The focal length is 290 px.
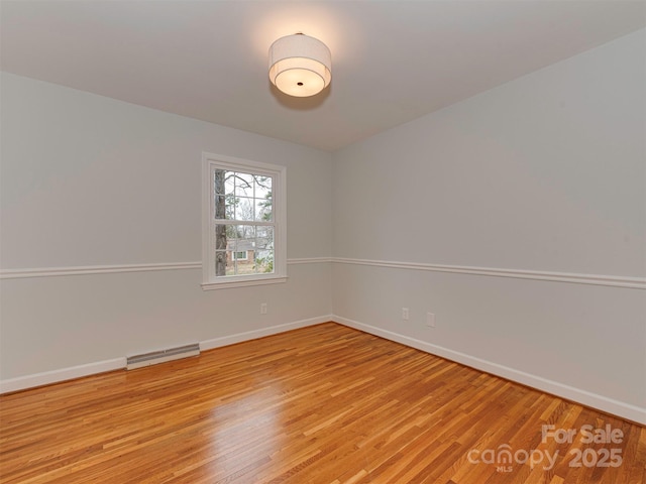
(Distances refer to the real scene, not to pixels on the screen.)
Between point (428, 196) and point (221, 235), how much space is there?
2.36 meters

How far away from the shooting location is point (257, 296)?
3.61m

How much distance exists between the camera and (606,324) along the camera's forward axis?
6.58ft

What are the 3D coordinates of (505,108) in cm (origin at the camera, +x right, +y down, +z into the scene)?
(155, -114, 248)

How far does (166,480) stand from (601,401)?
275cm

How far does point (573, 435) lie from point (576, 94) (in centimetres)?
229

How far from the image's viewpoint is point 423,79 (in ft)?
7.90

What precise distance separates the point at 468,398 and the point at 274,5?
2.92m

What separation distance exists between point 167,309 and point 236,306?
74 cm

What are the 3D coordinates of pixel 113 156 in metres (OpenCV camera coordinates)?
(-1.96, -0.80, 2.73)

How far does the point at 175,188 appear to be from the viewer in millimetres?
3055

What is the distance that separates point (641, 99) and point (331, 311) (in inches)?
144

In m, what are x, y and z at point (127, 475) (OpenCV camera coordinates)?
(-1.00, 1.19, 1.49)

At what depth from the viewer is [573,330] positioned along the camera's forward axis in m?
2.14

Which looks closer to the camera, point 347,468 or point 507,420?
point 347,468

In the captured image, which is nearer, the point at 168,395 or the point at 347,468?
the point at 347,468

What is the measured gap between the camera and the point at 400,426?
188 centimetres

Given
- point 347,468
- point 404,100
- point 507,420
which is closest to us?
point 347,468

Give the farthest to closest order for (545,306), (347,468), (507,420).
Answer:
(545,306) → (507,420) → (347,468)

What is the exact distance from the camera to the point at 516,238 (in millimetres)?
2422

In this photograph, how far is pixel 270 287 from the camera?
372 centimetres

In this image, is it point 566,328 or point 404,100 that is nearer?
point 566,328

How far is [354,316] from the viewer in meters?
3.95
